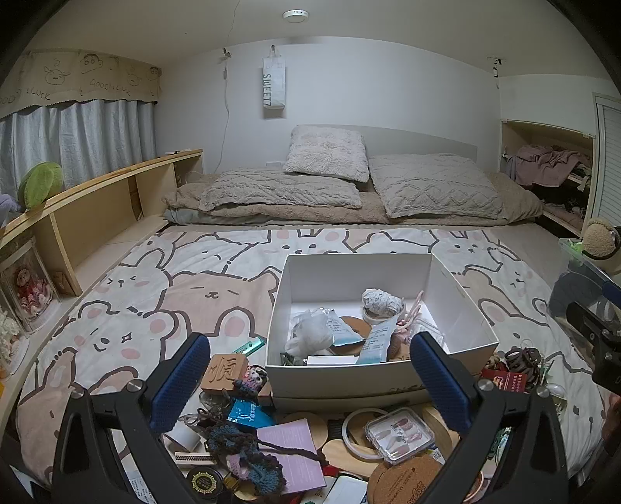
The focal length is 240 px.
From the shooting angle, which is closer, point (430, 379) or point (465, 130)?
point (430, 379)

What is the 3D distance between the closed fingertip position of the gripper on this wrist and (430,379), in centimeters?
7.2

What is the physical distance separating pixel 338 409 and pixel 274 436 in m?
0.096

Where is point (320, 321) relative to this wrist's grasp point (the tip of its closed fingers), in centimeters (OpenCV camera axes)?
(1.8, 4.7, 21.2)

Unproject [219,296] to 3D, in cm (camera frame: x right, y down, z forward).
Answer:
(-21.3, 7.5, 54.4)

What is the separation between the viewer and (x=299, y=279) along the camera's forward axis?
487 millimetres

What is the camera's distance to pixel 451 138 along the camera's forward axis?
44.39 inches

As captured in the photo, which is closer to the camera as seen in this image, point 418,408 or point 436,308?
point 418,408

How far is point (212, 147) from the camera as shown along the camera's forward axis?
120.0 cm

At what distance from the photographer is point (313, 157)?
1000 millimetres

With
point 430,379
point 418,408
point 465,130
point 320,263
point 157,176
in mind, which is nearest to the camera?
point 430,379

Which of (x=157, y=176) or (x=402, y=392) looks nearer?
(x=402, y=392)

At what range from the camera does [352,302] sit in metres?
0.502

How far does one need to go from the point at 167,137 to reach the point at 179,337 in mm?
1342

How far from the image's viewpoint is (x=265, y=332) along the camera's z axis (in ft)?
1.466

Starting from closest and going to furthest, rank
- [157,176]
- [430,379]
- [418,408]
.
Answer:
1. [430,379]
2. [418,408]
3. [157,176]

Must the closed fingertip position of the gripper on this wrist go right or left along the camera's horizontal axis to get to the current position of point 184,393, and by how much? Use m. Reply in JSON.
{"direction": "left", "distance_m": 0.049}

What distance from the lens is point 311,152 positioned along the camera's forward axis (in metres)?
1.003

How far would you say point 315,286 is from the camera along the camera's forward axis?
49.4 cm

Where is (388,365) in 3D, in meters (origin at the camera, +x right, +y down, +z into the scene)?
(0.089, 0.110, 0.237)

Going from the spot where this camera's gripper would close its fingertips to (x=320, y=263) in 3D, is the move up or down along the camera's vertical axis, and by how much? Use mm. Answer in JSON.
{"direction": "up", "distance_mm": 40}

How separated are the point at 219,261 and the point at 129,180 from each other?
30.90 inches

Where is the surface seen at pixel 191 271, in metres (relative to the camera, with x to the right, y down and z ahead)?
(-0.336, 0.018, 0.628)

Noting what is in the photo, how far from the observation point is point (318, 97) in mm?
1059

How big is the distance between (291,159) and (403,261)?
77.1 cm

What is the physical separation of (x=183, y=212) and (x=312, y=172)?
1.961ft

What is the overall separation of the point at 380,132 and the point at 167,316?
131.8 cm
